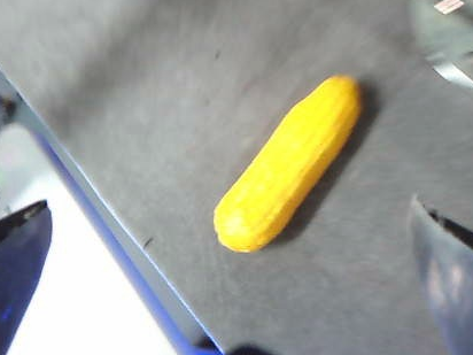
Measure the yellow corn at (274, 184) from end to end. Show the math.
Physical span ≈ 13.7 cm
Edges: (227, 246), (354, 80)
Span in the image = sqrt((354 - 227)^2 + (246 - 80)^2) = 209 px
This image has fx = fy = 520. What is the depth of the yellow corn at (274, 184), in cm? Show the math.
Depth = focal length * physical span / span in the image = 520 * 13.7 / 209 = 34.1 cm
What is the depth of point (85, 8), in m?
0.516
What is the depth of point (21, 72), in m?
0.523
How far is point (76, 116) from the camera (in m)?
0.469
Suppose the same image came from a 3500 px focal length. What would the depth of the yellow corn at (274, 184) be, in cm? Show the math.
Depth = focal length * physical span / span in the image = 3500 * 13.7 / 209 = 229.4 cm
